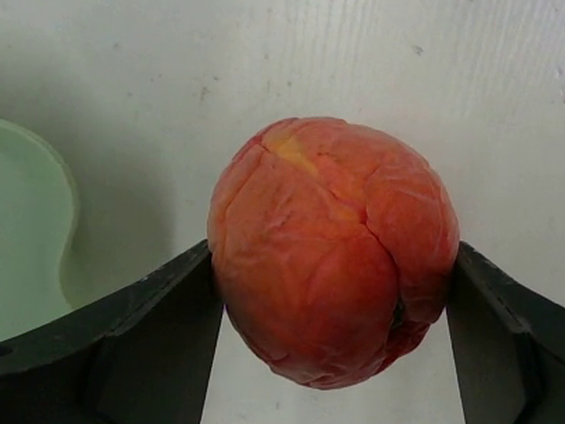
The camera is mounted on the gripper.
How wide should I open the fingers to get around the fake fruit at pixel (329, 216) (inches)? 2.3 in
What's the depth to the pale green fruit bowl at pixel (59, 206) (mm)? 243 mm
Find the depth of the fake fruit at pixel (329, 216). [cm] 11.6 cm
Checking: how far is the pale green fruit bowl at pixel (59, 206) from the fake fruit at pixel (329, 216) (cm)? 17.9 cm
